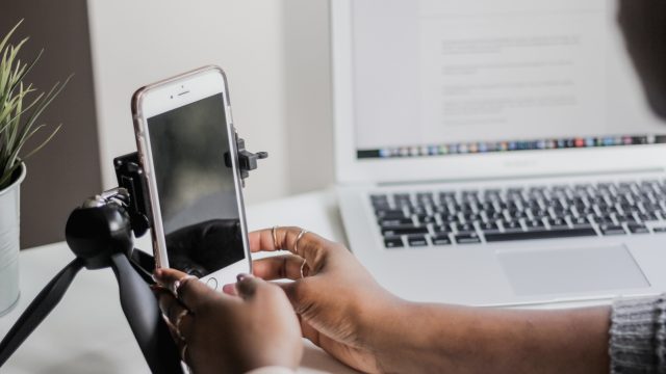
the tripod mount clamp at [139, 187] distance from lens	84.5 cm
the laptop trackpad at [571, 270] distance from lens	96.1 cm
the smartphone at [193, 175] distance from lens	88.3 cm
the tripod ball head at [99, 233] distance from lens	80.4 cm
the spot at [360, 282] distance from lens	85.5 cm
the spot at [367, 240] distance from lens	100.7 cm
